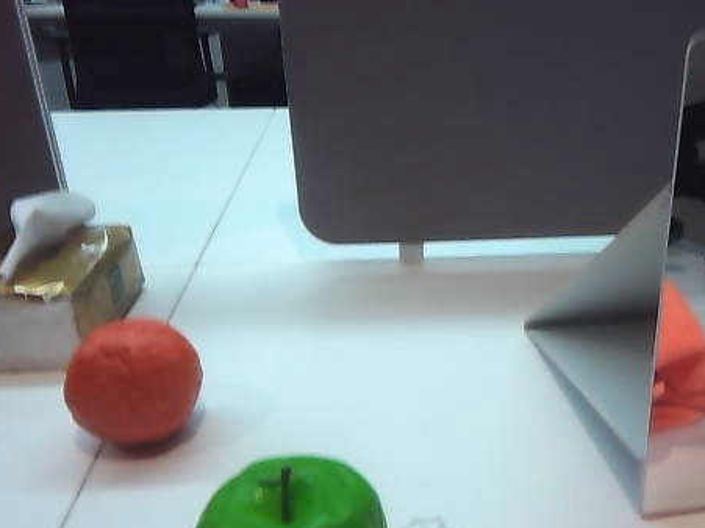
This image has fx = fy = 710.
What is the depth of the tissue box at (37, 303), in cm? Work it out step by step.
Physical size ≈ 7.8 cm
Endpoints: (29, 260), (49, 368)
Size in the image = sqrt((49 - 29)^2 + (368 - 260)^2) = 110 px
Depth = focal length * physical size / size in the image = 710 * 7.8 / 110 = 50.3 cm
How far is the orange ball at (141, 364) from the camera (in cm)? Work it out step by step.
Physical size ≈ 7.1 cm
Endpoints: (105, 437), (163, 321)
Size in the image = sqrt((163 - 105)^2 + (437 - 321)^2) = 130 px
Depth = focal length * physical size / size in the image = 710 * 7.1 / 130 = 38.8 cm
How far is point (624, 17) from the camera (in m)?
0.589
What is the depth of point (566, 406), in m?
0.466
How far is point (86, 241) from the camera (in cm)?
54.7
